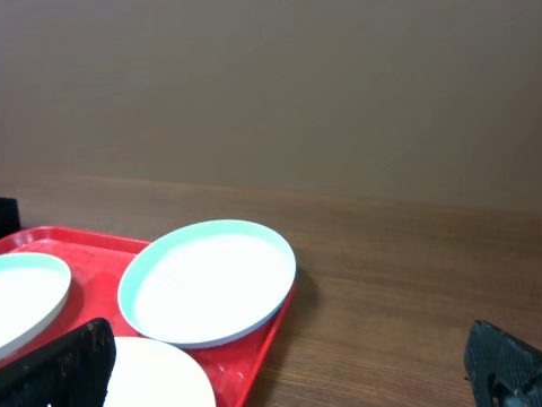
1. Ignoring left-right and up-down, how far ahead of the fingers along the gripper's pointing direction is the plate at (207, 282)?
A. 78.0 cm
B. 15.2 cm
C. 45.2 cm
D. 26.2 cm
D
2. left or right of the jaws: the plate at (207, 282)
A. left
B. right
A
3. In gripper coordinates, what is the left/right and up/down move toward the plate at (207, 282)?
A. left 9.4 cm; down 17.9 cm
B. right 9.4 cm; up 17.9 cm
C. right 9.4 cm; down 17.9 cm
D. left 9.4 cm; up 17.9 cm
A
